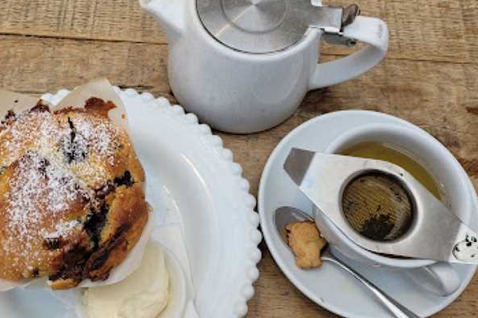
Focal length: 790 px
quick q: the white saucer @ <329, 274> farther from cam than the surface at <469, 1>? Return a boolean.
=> False
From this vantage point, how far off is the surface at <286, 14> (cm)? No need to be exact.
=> About 50cm
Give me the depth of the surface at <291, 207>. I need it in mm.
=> About 521mm
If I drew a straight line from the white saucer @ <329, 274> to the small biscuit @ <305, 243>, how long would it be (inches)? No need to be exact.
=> About 1in
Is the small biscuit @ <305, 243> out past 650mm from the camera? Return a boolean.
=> False
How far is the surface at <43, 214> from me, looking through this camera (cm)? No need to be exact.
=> About 46cm
